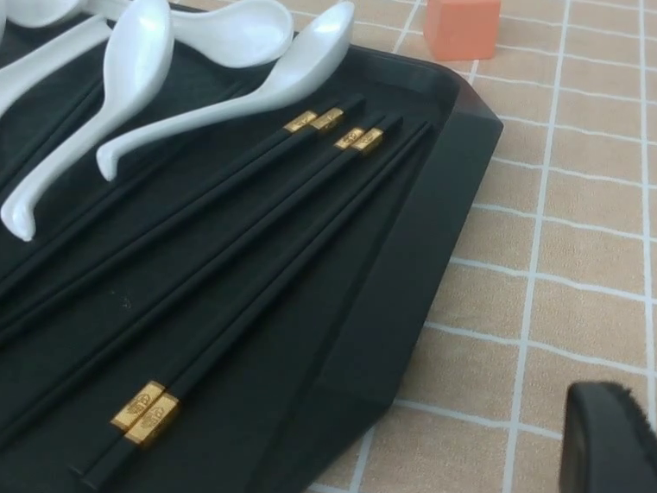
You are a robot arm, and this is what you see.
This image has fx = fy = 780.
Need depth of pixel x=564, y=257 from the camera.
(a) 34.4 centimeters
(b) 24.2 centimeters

(a)

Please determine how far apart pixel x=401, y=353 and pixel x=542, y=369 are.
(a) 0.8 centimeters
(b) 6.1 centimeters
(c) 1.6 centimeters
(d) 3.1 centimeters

(b)

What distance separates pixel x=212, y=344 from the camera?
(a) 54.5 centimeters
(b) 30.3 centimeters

(b)

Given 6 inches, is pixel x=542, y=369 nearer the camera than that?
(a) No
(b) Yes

(a)

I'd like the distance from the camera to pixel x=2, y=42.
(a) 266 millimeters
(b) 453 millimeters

(b)

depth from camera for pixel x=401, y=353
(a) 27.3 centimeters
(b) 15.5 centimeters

(a)

